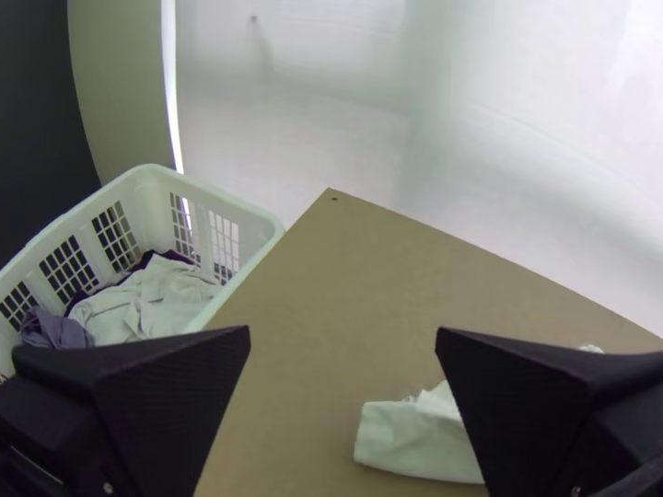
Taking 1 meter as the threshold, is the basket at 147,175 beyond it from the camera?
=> nope
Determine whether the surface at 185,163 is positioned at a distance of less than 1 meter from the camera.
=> yep
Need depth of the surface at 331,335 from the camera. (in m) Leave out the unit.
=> 0.349
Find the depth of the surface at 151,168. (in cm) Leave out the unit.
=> 57.9
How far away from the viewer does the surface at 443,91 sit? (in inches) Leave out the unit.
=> 16.0
